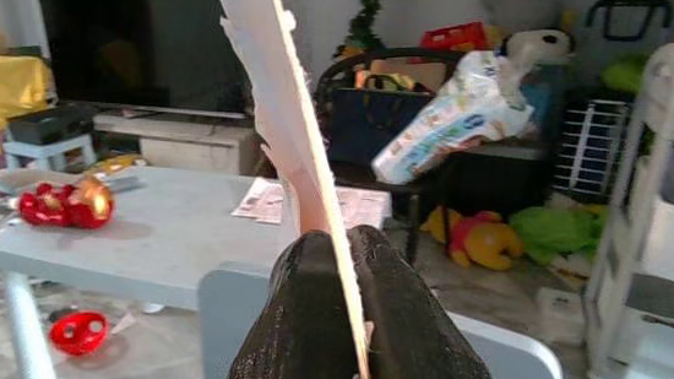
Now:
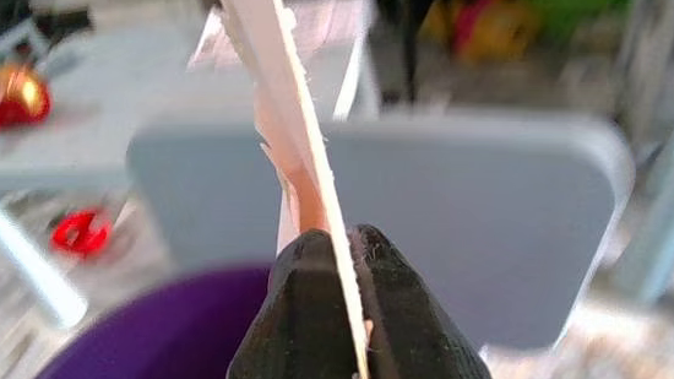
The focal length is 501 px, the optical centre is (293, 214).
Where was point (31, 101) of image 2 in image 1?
[99, 211]
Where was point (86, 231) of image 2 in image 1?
[84, 331]
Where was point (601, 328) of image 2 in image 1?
out of view
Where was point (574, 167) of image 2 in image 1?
[528, 368]
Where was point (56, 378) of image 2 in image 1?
out of view
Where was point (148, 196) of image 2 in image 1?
[207, 315]
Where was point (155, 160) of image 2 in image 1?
[224, 289]
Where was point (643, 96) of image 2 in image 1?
[602, 333]
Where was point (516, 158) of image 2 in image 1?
[490, 352]
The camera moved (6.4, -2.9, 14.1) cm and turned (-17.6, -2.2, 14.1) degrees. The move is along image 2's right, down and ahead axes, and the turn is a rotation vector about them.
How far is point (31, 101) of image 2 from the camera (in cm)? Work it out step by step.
Same point in image 1: (99, 211)
Lens distortion: small
Without the rotation = (99, 211) rotated by (17.6, 2.2, -14.1) degrees = (100, 102)
Shift in x = 100 - 31 = 69 px
Pixels from centre = 100 - 293 = -193 px
Depth = (focal length × move right - pixels from centre × move ahead) / shift = (501 × 6.4 - (-193) × 14.1) / 69 = (3206.4 - (-2721.3)) / 69 = 5927.7 / 69 = 85.9 cm
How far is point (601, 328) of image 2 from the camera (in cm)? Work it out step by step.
Same point in image 1: out of view, so can't triangulate
Depth ≈ 89.6 cm
